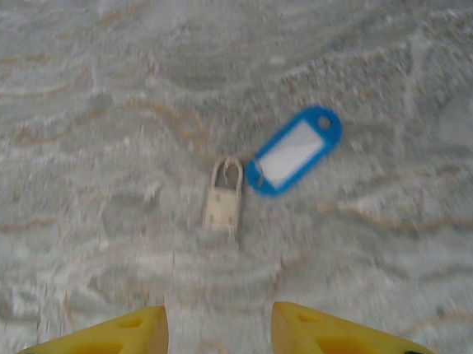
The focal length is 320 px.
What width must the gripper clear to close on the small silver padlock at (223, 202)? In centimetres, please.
1.6 cm.
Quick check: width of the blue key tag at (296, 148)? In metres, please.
0.022 m.
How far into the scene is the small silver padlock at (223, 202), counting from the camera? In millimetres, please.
151 mm.
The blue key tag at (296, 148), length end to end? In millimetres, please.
49 mm.
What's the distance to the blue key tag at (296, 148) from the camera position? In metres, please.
0.144 m.
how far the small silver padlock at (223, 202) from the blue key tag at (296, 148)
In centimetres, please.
4.1 cm.
